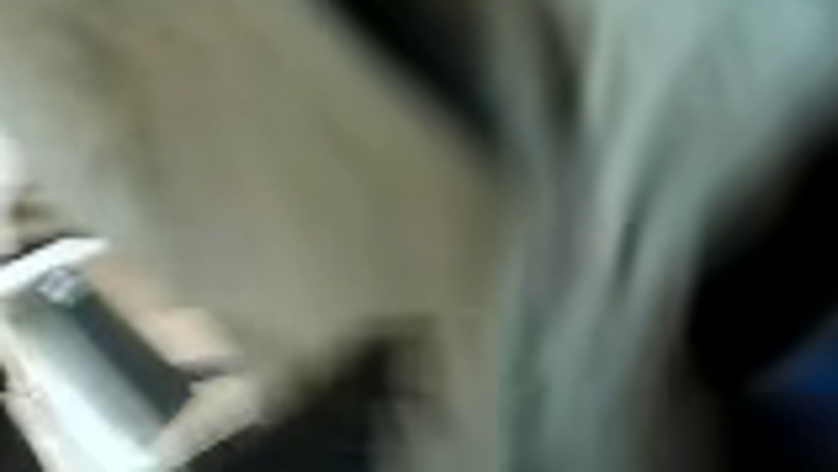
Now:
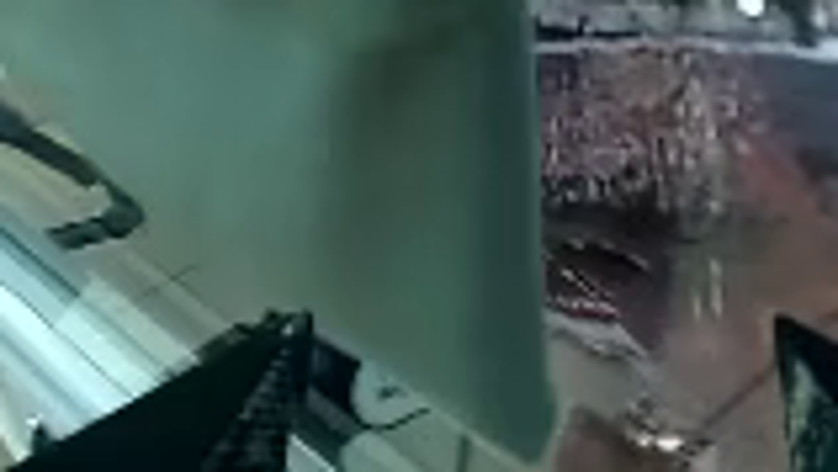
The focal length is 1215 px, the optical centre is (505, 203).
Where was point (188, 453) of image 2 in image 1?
on the gripper
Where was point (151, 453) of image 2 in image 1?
on the gripper
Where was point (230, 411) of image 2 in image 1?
on the gripper
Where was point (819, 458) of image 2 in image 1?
on the gripper
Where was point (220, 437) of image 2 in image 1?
on the gripper
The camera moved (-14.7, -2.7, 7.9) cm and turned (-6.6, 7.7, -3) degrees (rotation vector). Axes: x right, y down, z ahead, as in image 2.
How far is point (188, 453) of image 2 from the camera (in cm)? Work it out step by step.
In image 1: it moves with the camera, so can't triangulate
Depth ≈ 12.4 cm
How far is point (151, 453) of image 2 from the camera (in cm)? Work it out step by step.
In image 1: it moves with the camera, so can't triangulate
Depth ≈ 12.2 cm
